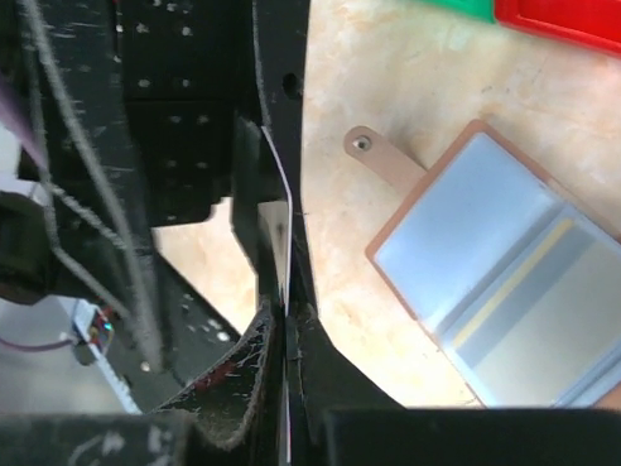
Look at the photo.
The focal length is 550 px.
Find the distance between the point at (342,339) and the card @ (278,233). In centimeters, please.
18.8 cm

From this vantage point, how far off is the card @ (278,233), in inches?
6.8 in

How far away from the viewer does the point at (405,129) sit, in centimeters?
34.2 cm

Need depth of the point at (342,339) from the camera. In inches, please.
13.6 in

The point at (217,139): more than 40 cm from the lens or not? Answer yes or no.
no

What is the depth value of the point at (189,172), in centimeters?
20.2 cm

